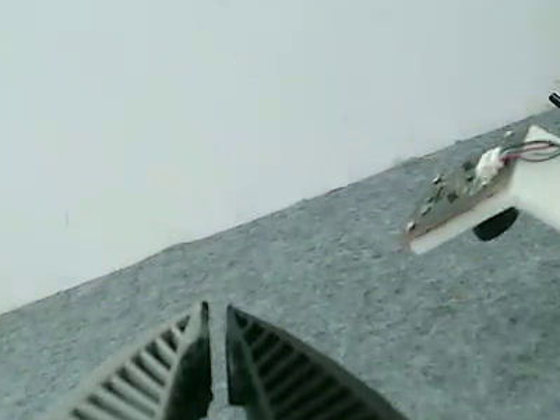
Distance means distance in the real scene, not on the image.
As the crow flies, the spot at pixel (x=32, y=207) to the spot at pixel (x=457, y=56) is 330 mm.
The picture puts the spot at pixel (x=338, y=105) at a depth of 459 mm.
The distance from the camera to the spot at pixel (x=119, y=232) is 483 mm.
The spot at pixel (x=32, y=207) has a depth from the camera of 470 mm.
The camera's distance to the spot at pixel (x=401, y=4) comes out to 434 mm.
